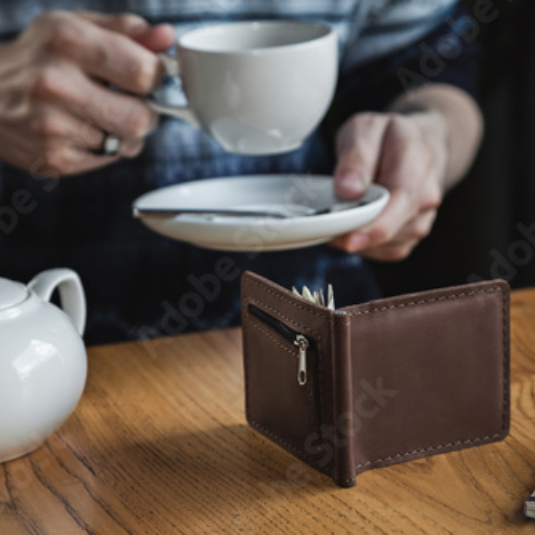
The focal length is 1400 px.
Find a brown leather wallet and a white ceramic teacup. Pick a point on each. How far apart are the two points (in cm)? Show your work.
Brown leather wallet: at (377, 375), depth: about 70.1 cm
White ceramic teacup: at (255, 82), depth: about 80.8 cm
Gap across the image: about 17.2 cm
Depth gap = 80.8 - 70.1 = 10.7 cm
Straight-line distance = sqrt(gap across the image^2 + depth gap^2) = sqrt(17.2^2 + 10.7^2) = 20.3 cm
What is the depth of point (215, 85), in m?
0.817
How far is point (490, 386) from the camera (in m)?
0.728
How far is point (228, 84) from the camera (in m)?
0.812
